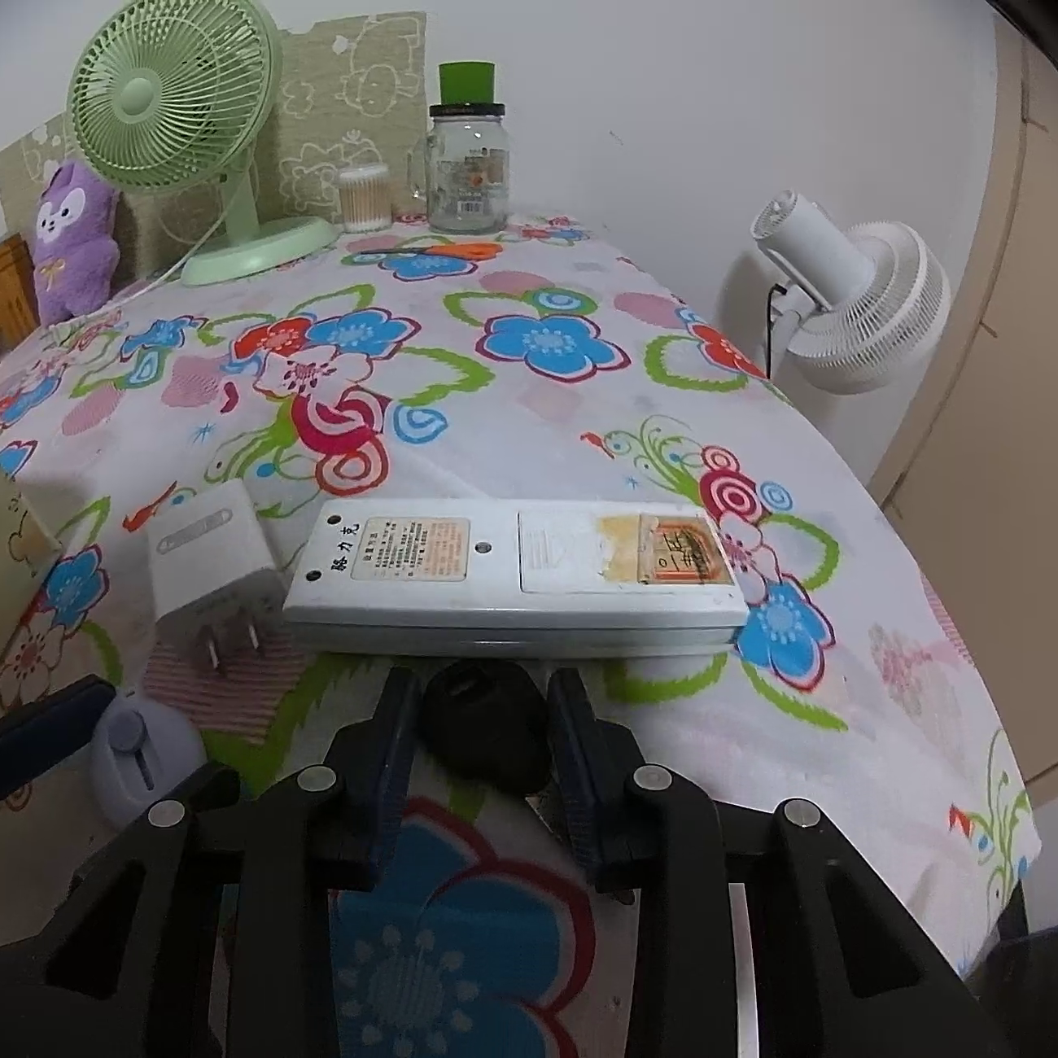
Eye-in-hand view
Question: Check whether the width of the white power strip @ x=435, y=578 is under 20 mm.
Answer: no

